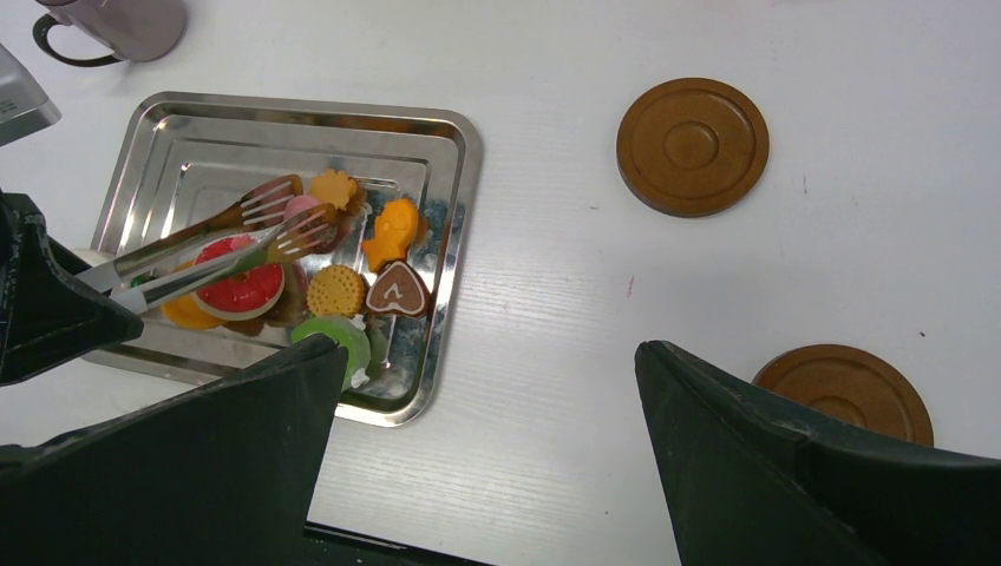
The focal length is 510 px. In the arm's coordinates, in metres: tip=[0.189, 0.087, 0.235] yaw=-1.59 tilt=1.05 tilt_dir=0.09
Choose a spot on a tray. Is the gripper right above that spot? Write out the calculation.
Tray: pixel (210, 144)
Spot straight below the gripper: (552, 358)
Offset right in the picture: about -0.315 m
Offset up in the picture: about 0.197 m
Picture right, in the arm's axes = (cos(yaw), sin(yaw)) = (cos(-1.59), sin(-1.59)) = (-0.019, -1.000)
Picture up, in the arm's axes = (-sin(yaw), cos(yaw)) = (1.000, -0.019)
Move = offset right * picture right + offset up * picture up = -0.315 * (-0.019, -1.000) + 0.197 * (1.000, -0.019) = (0.203, 0.311) m
Goal = tip + move = (0.189, 0.087) + (0.203, 0.311) = (0.392, 0.398) m
Distance to move = sqrt(0.203^2 + 0.311^2) = 0.371 m
Lined up (within 0.02 m)? 0.371 >= 0.02, so no
